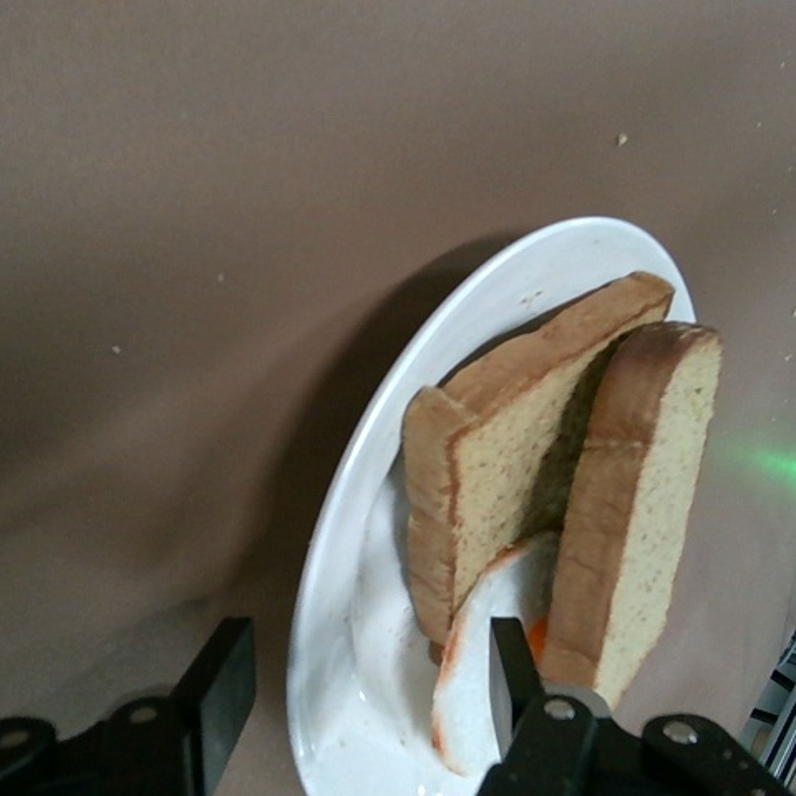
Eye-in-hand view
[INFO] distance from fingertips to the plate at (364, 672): 3 cm
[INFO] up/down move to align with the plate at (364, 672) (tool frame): 2 cm down
